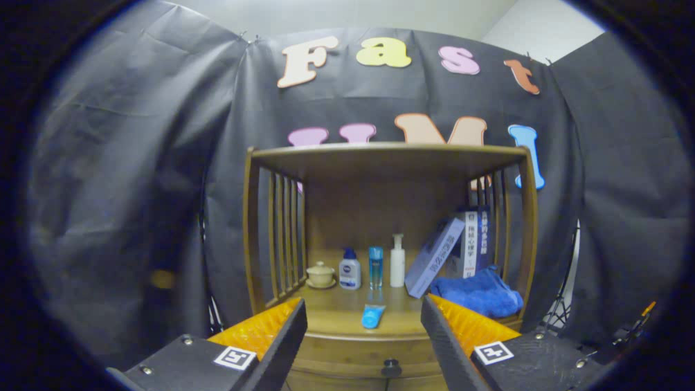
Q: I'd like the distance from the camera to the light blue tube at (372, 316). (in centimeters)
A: ~35.6 cm.
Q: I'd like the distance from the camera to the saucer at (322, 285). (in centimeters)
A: ~59.0 cm.
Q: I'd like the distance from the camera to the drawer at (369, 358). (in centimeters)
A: ~31.4 cm.
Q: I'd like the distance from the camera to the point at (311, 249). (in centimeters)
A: ~71.1 cm.
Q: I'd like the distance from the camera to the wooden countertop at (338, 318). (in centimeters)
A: ~39.6 cm.
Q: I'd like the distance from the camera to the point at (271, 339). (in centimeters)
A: ~8.3 cm.
